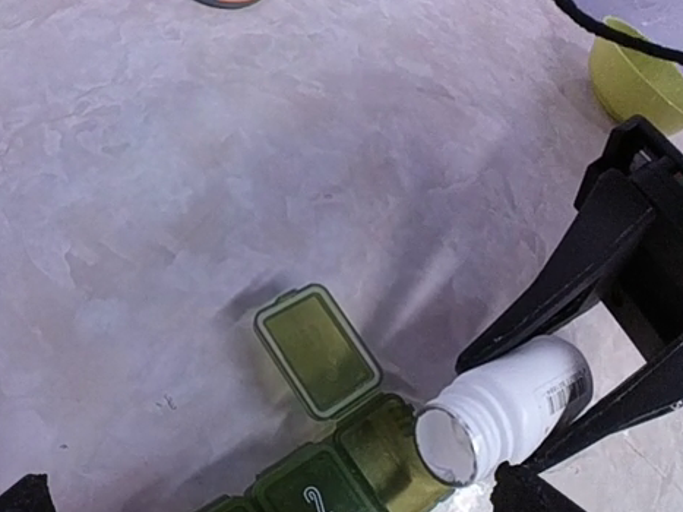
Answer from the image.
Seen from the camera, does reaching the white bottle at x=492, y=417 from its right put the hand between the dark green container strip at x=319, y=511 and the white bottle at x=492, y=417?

No

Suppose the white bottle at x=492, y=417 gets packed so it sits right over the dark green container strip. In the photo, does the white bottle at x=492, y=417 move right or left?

Left

